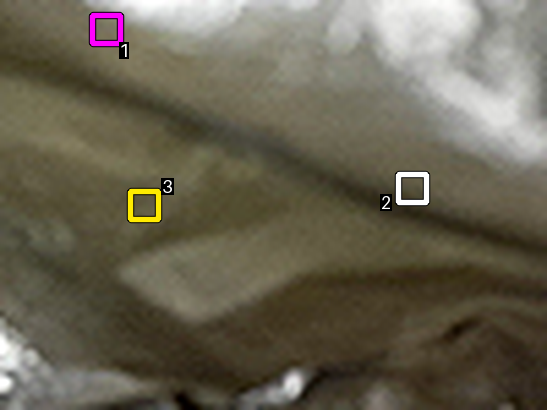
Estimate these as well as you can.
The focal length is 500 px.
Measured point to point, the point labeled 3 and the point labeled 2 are 7.7 centimetres apart.
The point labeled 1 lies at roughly 13.3 centimetres from the camera.
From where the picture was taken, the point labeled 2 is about 14.4 centimetres away.
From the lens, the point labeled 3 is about 14.0 centimetres away.
